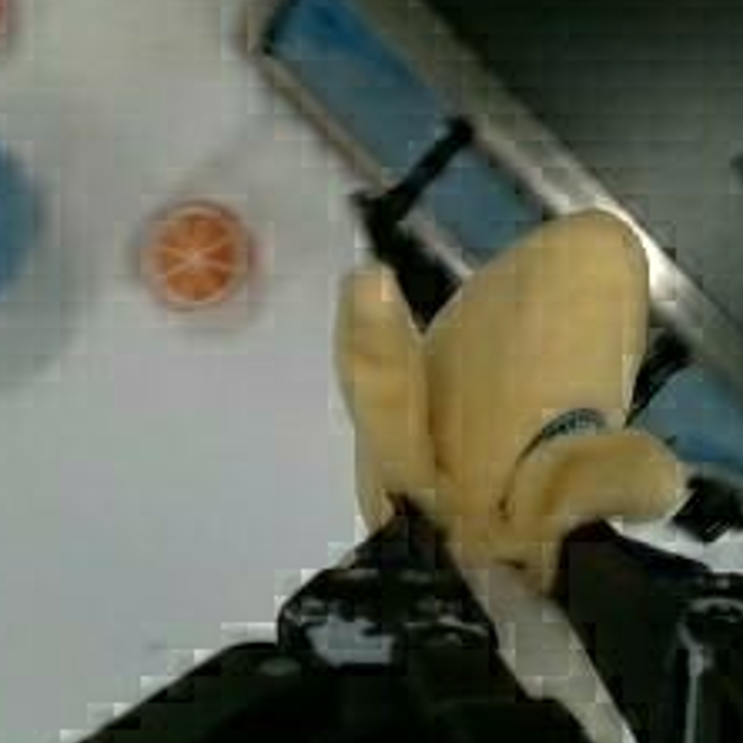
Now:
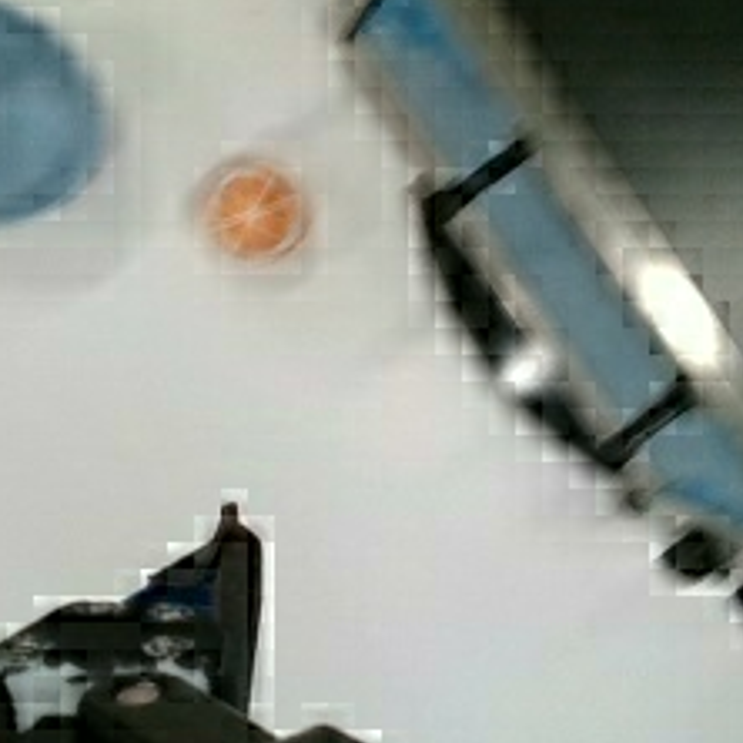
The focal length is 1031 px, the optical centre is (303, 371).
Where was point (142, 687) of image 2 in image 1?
on the gripper
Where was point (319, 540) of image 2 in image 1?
hidden
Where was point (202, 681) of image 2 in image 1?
on the gripper
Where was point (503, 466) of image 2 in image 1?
hidden
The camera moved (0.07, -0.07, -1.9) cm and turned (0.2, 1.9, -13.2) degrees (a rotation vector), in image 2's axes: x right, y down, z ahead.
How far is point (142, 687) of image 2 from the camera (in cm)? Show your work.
In image 1: it moves with the camera, so can't triangulate
Estimated depth ≈ 10.5 cm
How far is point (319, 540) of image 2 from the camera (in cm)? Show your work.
In image 1: hidden, so can't triangulate
Estimated depth ≈ 53.6 cm
